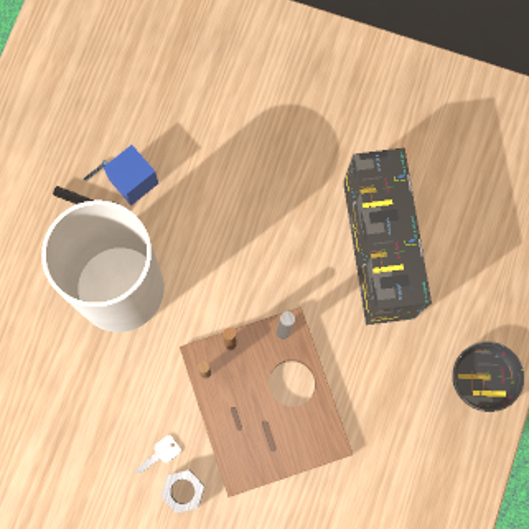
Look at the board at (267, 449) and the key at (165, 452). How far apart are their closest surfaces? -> Approximately 0.026 m
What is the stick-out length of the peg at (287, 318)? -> Approximately 0.068 m
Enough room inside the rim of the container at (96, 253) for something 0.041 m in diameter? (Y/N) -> Y
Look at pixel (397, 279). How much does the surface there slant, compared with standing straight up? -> Approximately 90°
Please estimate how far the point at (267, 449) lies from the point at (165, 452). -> Approximately 0.088 m
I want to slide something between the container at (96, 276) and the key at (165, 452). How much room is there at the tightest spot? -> Approximately 0.098 m
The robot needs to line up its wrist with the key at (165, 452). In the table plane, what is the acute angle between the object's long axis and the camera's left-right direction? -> Approximately 36°
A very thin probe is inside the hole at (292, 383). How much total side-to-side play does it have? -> Approximately 0.041 m
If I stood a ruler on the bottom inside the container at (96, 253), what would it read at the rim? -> Approximately 0.120 m
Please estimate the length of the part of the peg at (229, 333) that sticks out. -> Approximately 0.059 m
